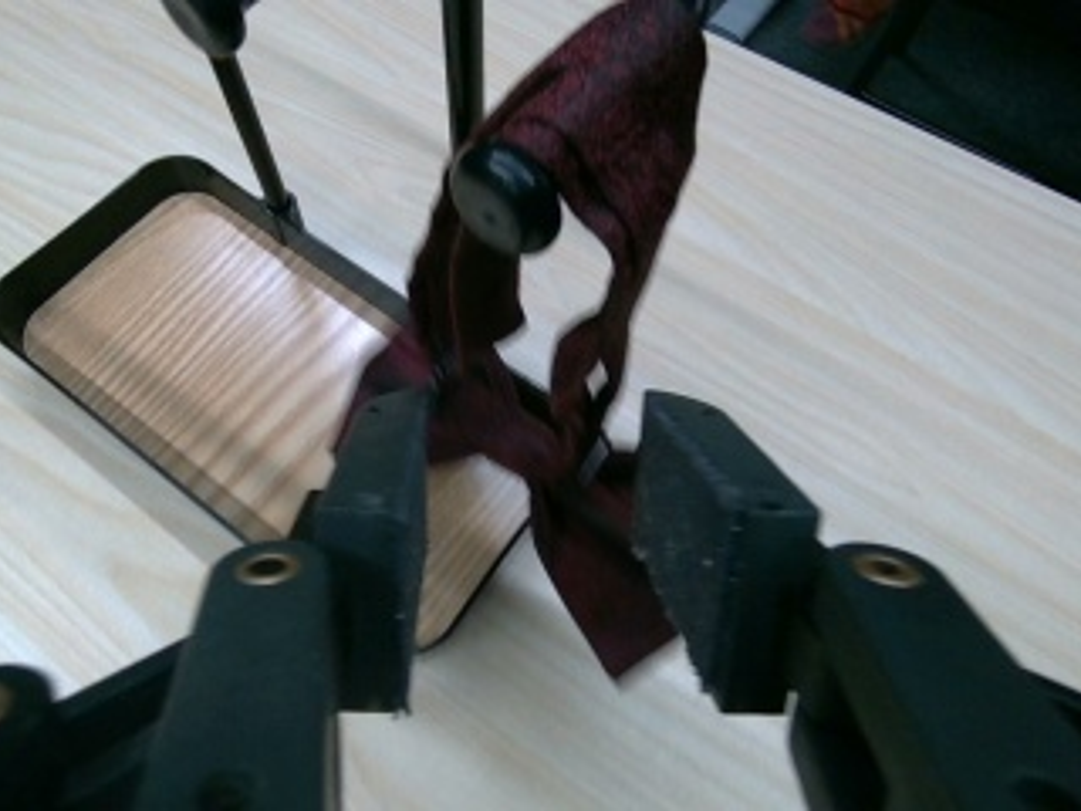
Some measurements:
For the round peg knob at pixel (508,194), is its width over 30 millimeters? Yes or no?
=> No
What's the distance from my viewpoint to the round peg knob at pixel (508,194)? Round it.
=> Close to 0.08 meters.
